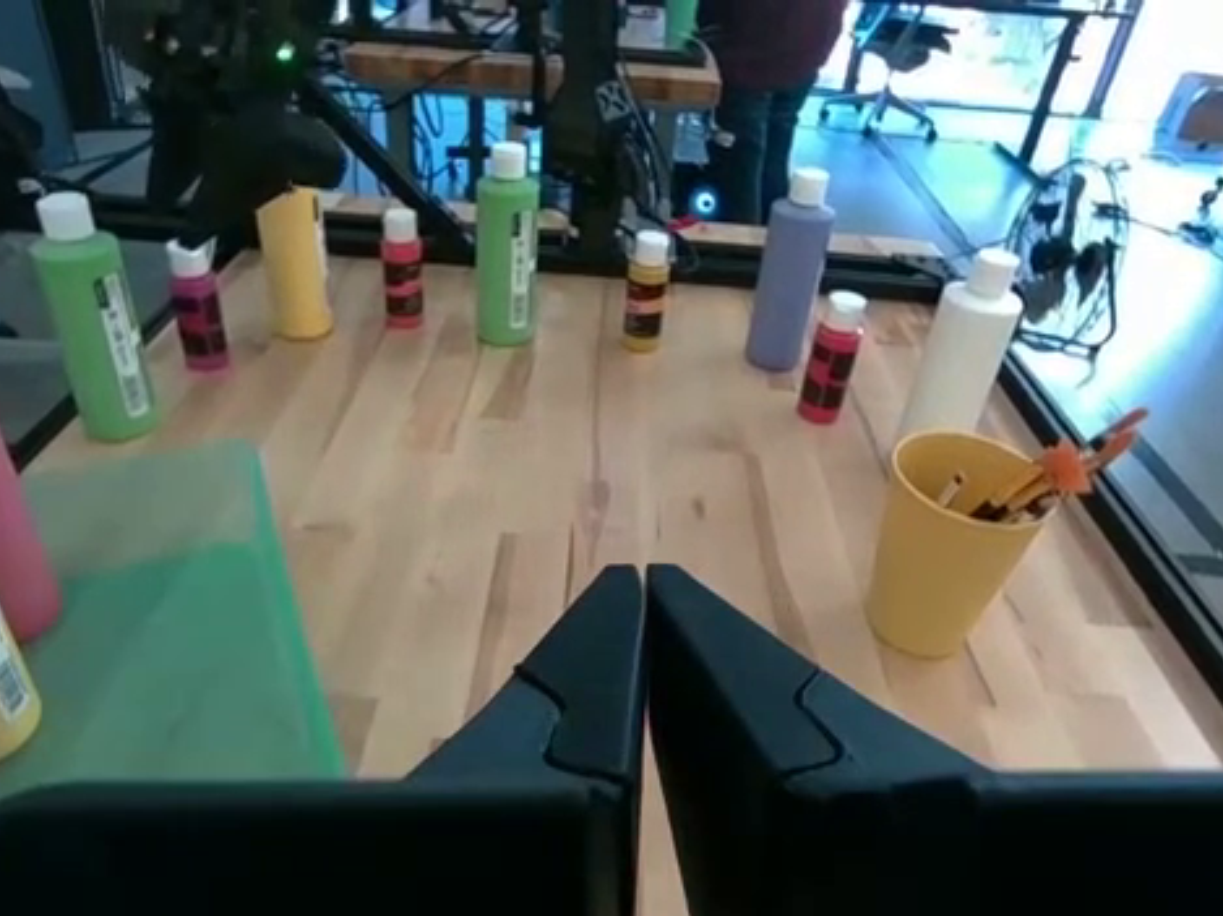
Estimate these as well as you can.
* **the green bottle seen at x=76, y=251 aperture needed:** 47 millimetres.
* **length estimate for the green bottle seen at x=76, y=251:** 163 millimetres.
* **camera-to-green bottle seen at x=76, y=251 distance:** 509 millimetres.
